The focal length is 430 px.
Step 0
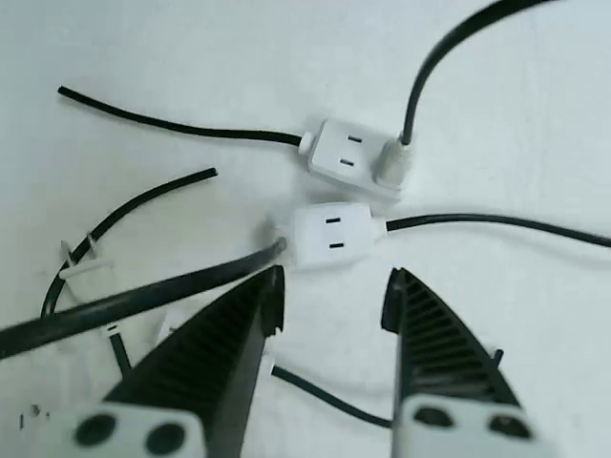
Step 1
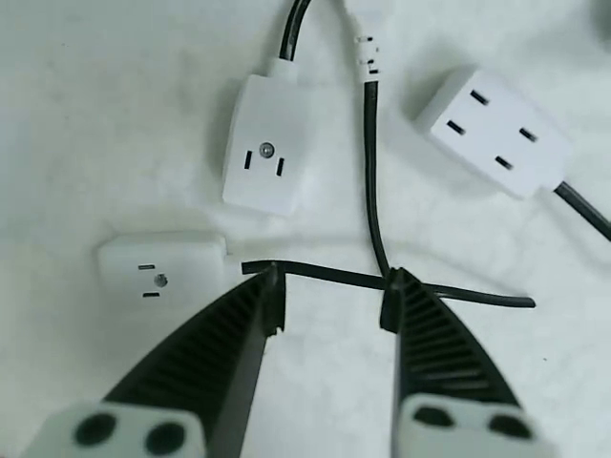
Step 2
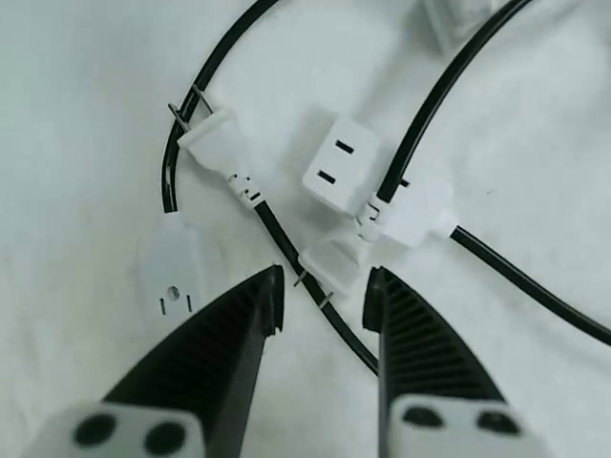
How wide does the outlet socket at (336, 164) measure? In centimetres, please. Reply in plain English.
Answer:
The true width of the outlet socket at (336, 164) is 2.3 cm.
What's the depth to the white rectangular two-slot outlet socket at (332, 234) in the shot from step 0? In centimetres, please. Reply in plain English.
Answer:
The range from the camera to the white rectangular two-slot outlet socket at (332, 234) in the shot from step 0 is 20.0 cm.
